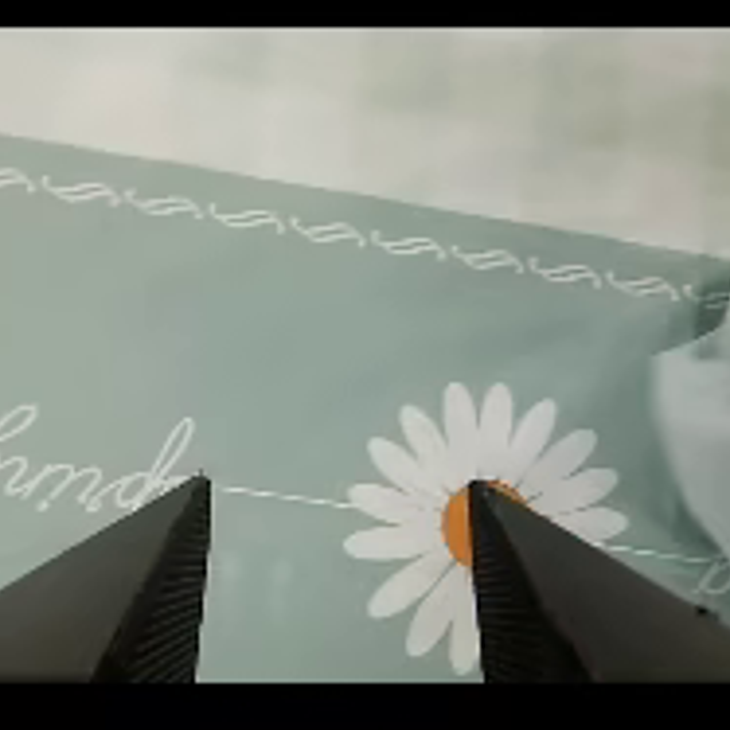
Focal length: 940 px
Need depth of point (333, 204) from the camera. 40.1 cm
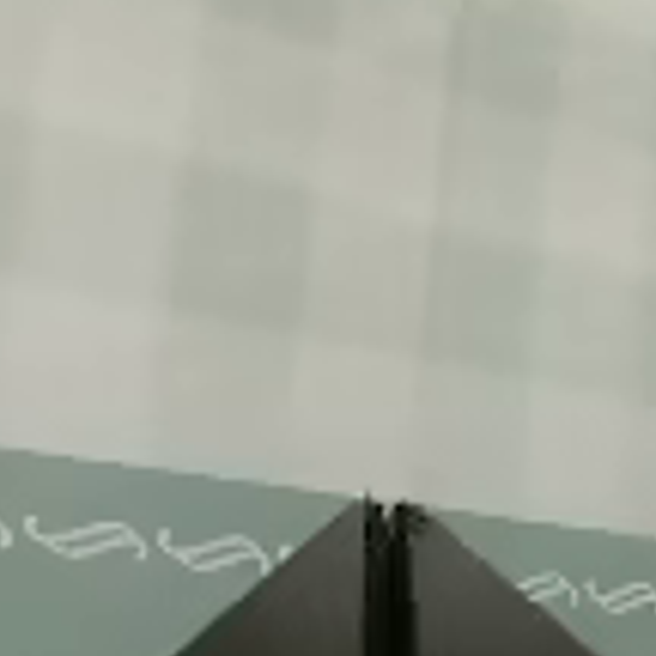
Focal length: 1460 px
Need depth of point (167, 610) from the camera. 36.4 cm
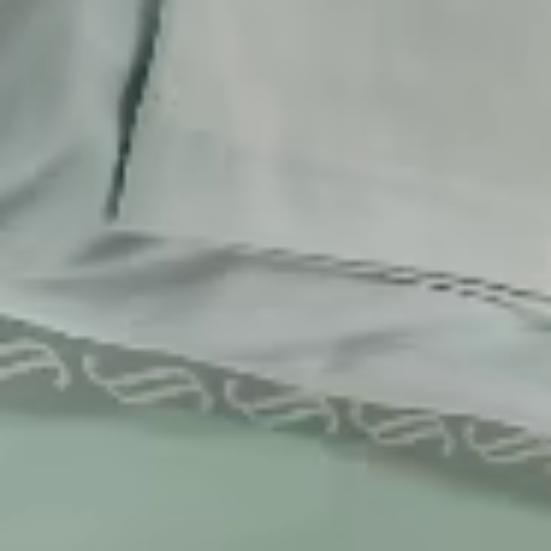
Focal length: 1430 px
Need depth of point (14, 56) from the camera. 26.9 cm
